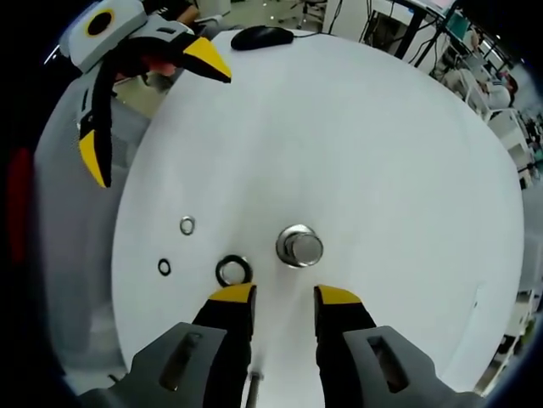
- Find the depth of the large bolt at pixel (299, 247).
(A) 0.06 metres
(B) 0.09 metres
(C) 0.14 metres
- (B) 0.09 metres
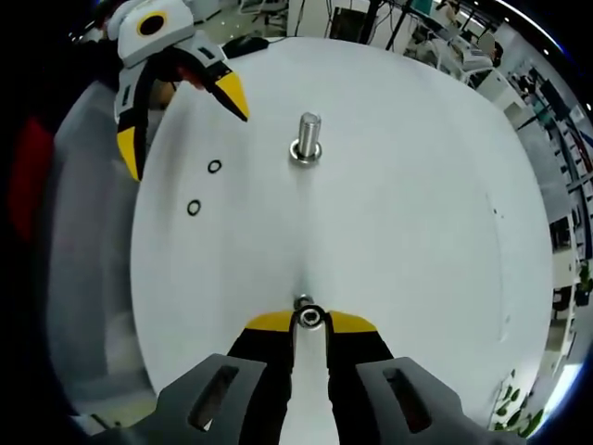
- Find the depth of point (199, 172).
(A) 0.13 metres
(B) 0.33 metres
(C) 0.21 metres
- (C) 0.21 metres
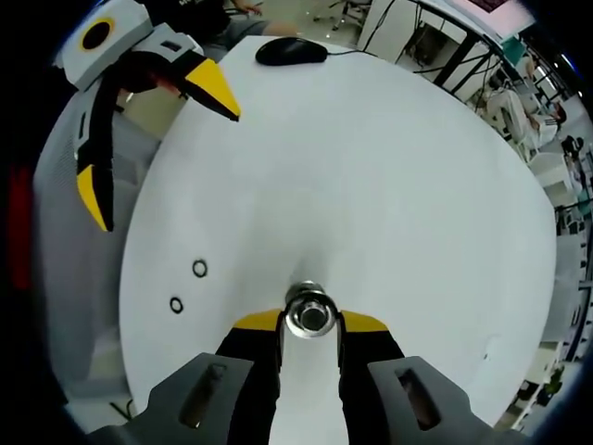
- Find the depth of point (334, 144).
(A) 0.63 metres
(B) 0.43 metres
(C) 0.20 metres
(D) 0.30 metres
- (C) 0.20 metres
